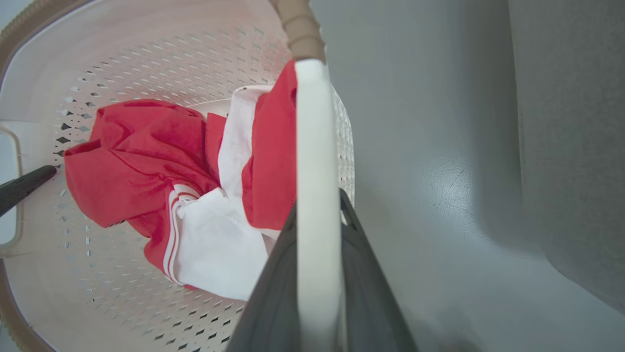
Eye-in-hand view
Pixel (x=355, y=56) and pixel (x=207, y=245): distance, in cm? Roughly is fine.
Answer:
Roughly 26 cm.
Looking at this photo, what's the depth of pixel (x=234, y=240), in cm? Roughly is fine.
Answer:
It's about 19 cm away.
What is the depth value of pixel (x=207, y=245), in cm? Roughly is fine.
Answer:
It's 19 cm away.
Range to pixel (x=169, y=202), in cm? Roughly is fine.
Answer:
Somewhere near 19 cm.
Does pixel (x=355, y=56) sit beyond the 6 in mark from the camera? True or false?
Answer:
true
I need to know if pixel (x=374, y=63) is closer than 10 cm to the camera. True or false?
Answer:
false
